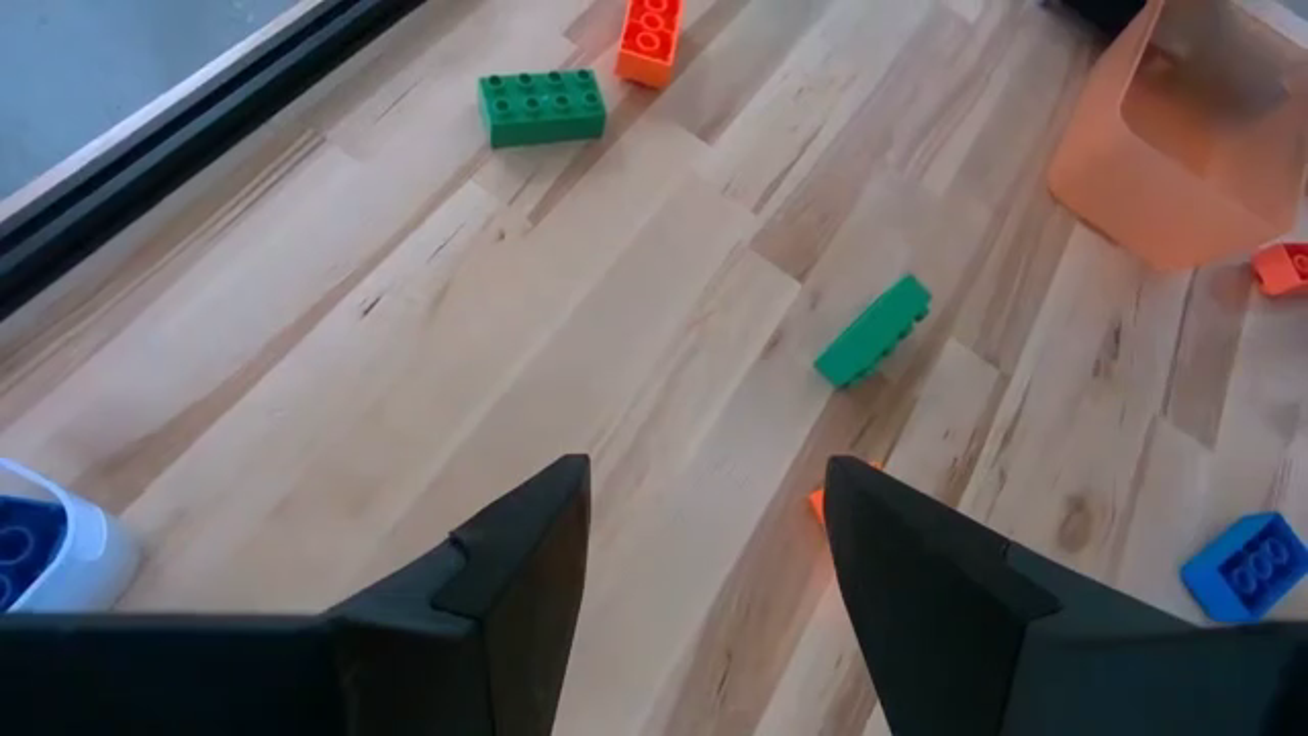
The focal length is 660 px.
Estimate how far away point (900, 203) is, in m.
0.417
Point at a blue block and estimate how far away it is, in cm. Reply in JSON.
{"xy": [1251, 565], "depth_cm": 35.0}
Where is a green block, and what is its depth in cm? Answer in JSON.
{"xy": [542, 109], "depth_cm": 35.6}
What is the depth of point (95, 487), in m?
0.265
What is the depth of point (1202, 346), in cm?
43.1
